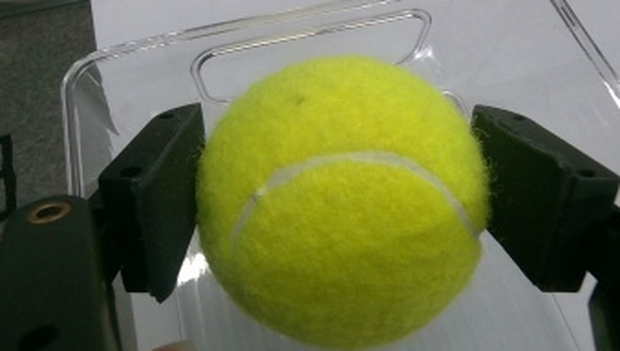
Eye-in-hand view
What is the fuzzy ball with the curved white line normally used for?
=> It is normally used for playing tennis.
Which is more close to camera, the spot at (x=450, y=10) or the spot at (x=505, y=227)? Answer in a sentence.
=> Of the spot at (x=450, y=10) and the spot at (x=505, y=227), the lower depth value goes to the spot at (x=505, y=227).
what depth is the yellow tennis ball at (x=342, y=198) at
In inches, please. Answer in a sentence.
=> In camera coordinates, the yellow tennis ball at (x=342, y=198) has a depth of 3.0 inches.
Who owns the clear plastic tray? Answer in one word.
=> Unknown
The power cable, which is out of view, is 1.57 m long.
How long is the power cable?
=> The power cable is 1.57 m long.
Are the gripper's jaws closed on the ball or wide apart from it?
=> Closed on the ball
